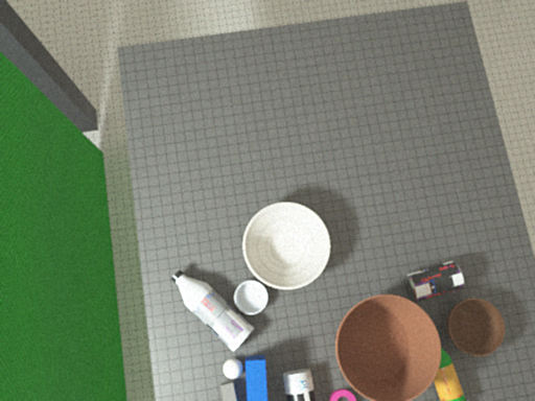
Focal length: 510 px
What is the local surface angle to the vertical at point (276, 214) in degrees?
About 38 deg
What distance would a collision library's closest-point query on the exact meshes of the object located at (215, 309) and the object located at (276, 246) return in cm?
About 9.4 centimetres
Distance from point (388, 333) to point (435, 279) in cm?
About 16.6 centimetres
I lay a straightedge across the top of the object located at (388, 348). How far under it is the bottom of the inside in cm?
About 12.6 centimetres
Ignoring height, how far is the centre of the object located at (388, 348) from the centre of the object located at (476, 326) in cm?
About 22.5 centimetres
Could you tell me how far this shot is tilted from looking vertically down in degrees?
About 12 deg
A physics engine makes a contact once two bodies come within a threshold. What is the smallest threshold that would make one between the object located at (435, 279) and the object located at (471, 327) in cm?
About 2.6 centimetres
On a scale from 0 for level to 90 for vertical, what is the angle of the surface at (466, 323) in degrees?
About 0 deg
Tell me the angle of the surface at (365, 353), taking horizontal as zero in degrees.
About 0 deg
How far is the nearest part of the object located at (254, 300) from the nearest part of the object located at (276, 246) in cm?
About 3.0 centimetres
